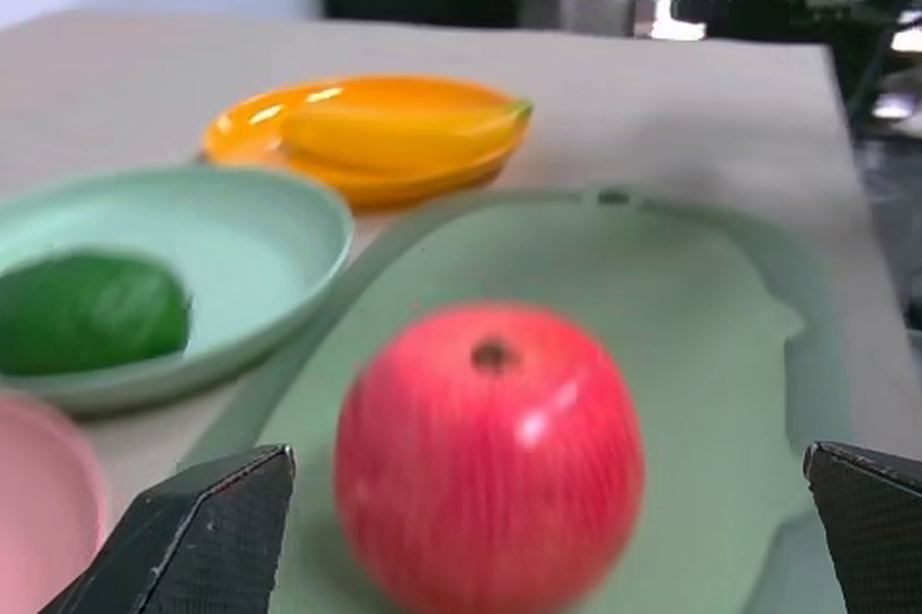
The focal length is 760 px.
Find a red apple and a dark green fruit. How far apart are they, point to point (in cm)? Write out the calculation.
Red apple: at (489, 459), depth ≈ 15.7 cm
Dark green fruit: at (85, 309), depth ≈ 25.4 cm
Offset across the image ≈ 14.4 cm
Depth offset = 25.4 - 15.7 = 9.7 cm
Straight-line distance = sqrt(offset across the image^2 + depth offset^2) = sqrt(14.4^2 + 9.7^2) = 17.4 cm
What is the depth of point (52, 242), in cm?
36.6
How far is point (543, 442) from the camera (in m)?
0.16
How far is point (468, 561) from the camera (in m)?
0.16
